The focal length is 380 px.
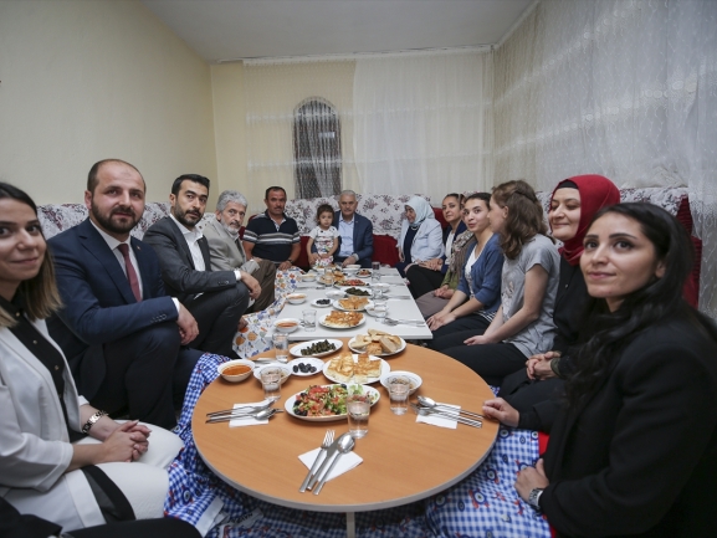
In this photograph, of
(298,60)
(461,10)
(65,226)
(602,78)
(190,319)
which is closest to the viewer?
(190,319)

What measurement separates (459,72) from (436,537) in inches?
222

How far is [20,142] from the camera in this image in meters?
2.37

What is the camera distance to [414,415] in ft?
4.05

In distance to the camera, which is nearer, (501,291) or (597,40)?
(501,291)

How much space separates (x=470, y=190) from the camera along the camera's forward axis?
5638 mm

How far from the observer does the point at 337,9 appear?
12.9 ft

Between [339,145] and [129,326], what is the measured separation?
447cm

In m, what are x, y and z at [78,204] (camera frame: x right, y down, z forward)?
(-2.07, -0.48, 2.75)

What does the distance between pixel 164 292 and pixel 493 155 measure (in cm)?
477

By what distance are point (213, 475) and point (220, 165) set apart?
5.25m

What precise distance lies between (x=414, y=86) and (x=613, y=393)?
5340 mm

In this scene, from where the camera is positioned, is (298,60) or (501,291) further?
(298,60)

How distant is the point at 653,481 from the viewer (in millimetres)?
830

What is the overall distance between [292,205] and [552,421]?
4.73m

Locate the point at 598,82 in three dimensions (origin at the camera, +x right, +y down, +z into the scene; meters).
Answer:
(1.82, -1.42, 3.00)

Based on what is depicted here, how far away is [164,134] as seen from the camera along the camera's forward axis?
4160 millimetres

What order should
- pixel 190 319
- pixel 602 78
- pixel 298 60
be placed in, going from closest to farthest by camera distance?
1. pixel 190 319
2. pixel 602 78
3. pixel 298 60

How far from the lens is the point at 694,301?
1977 mm

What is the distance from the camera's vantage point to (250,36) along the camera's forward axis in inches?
178

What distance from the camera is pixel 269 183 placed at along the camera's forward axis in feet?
18.7

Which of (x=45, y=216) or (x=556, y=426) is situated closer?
(x=556, y=426)

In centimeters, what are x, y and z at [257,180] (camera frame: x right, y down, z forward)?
(-152, -132, 569)
